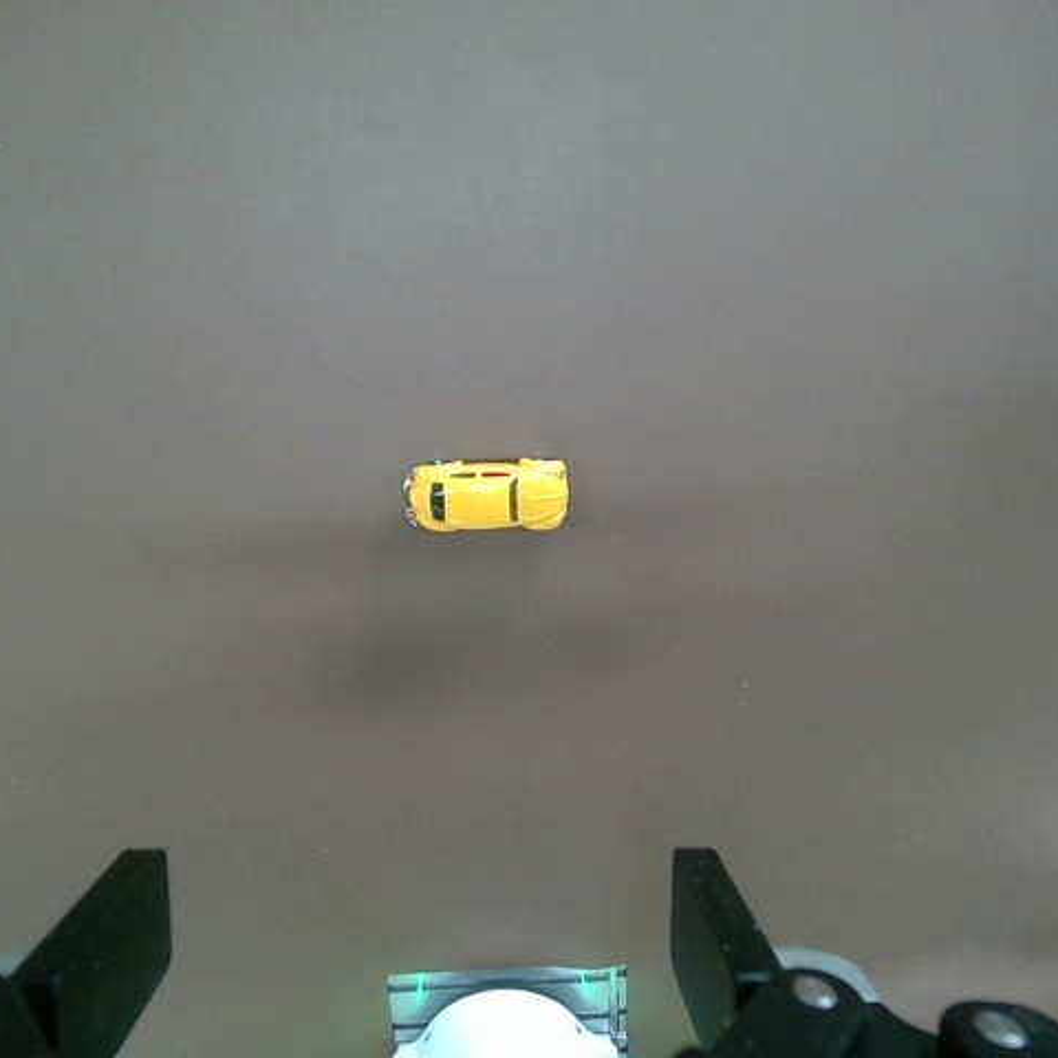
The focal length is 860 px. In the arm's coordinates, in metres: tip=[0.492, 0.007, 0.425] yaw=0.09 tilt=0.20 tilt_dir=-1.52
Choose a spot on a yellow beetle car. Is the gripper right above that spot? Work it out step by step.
Yellow beetle car: at (452, 494)
Spot straight below the gripper: (464, 445)
Offset right in the image: about -0.007 m
Offset up in the image: about -0.025 m
Image right, in the arm's axes = (cos(yaw), sin(yaw)) = (cos(0.09), sin(0.09)) = (0.996, 0.090)
Image up, in the arm's axes = (-sin(yaw), cos(yaw)) = (-0.090, 0.996)
Move = offset right * image right + offset up * image up = -0.007 * (0.996, 0.090) + (-0.025) * (-0.090, 0.996) = (-0.005, -0.026) m
Target = tip + move = (0.492, 0.007) + (-0.005, -0.026) = (0.487, -0.019) m
Distance to move = sqrt((-0.005)^2 + (-0.026)^2) = 0.026 m
Lined up (within 0.02 m)? 0.026 >= 0.02, so no
